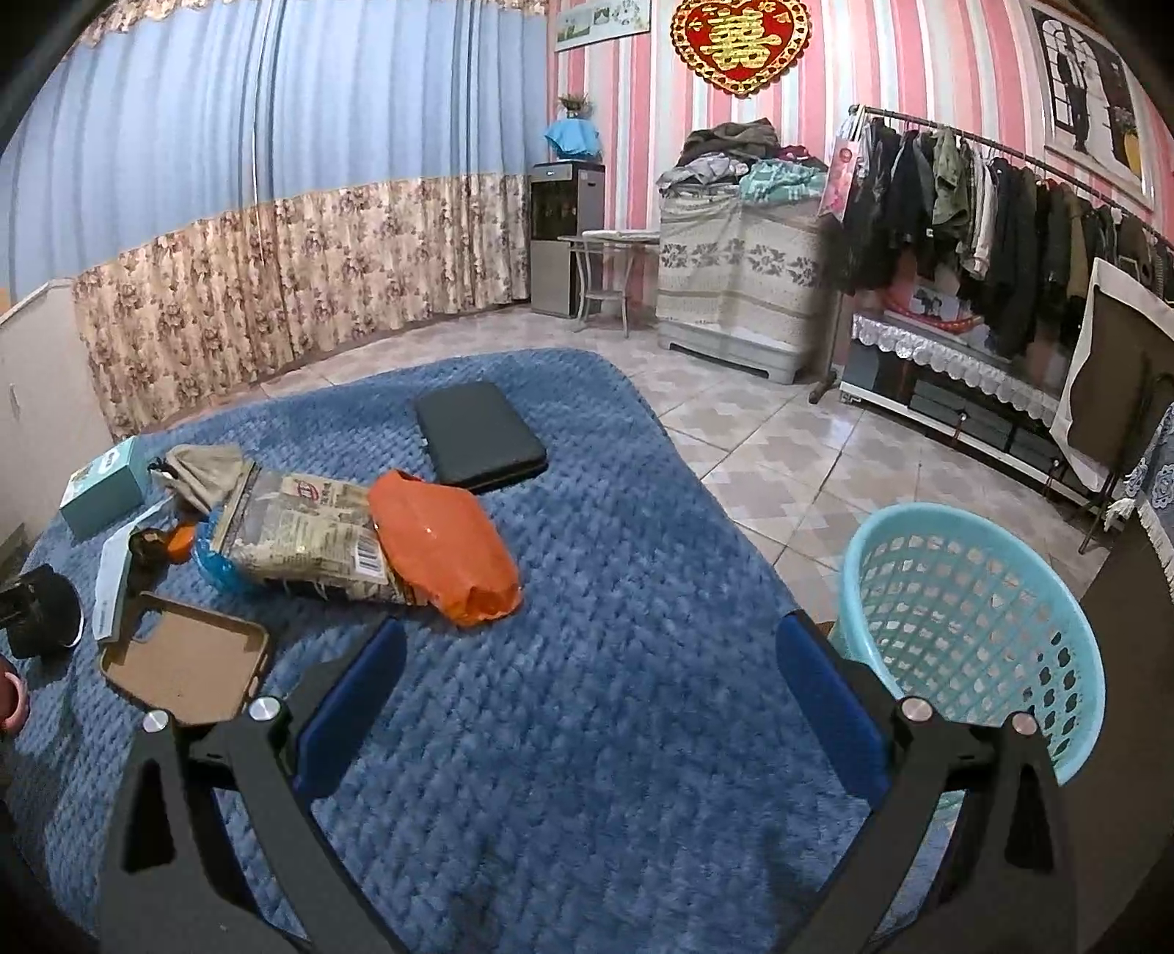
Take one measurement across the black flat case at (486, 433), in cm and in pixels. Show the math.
True span ≈ 8.3 cm
Endpoints: (426, 451), (525, 422)
Span in the image = √((525 − 426)² + (451 − 422)²) = 103 px
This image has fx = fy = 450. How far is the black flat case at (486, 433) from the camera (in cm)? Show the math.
Depth = focal length × true span / span in the image = 450 × 8.3 / 103 = 36.3 cm
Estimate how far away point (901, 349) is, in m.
1.521
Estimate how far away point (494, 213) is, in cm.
254.0
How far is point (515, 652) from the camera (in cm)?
20.6
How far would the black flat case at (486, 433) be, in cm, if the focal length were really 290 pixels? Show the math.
Depth = focal length × true span / span in the image = 290 × 8.3 / 103 = 23.4 cm
